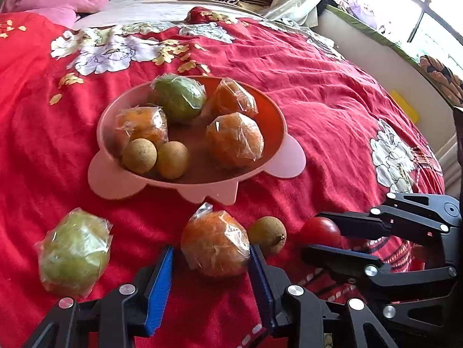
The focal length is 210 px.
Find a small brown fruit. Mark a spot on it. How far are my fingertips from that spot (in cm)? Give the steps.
Where the fingertips would meet: at (209, 255), depth: about 13.1 cm
Small brown fruit: at (267, 235), depth: about 12.1 cm
Forward = object depth - fingertip depth = 12.1 - 13.1 = -1.0 cm
Right of the fingertips: about 3.5 cm
Down from the fingertips: about -1.4 cm
Total distance = sqrt(forward^2 + right^2 + down^2) = sqrt((-1.0)^2 + 3.5^2 + (-1.4)^2) = 3.9 cm
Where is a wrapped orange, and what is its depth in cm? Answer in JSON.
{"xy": [214, 243], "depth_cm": 10.3}
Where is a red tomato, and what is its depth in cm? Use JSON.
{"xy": [320, 231], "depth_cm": 12.3}
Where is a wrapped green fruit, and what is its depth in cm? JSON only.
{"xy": [74, 253], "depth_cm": 8.5}
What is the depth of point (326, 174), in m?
0.159
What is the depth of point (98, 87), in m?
0.179
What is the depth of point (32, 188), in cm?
12.1
